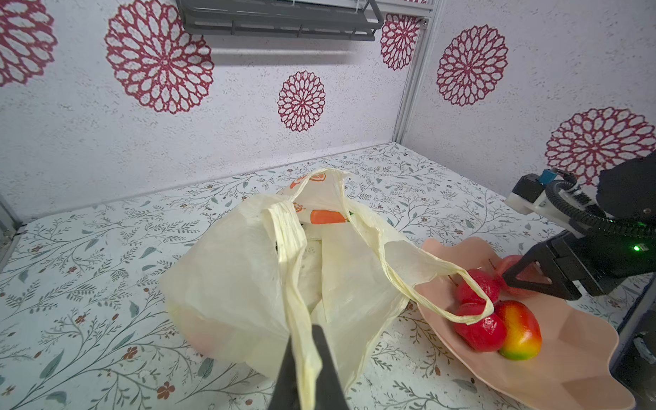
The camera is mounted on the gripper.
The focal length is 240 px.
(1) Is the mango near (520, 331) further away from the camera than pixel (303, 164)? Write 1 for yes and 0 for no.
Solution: 0
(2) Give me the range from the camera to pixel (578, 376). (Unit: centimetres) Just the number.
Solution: 32.0
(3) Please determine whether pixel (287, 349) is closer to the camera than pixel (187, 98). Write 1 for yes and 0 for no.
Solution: 1
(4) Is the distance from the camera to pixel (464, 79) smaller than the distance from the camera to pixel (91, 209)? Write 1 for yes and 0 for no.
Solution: 0
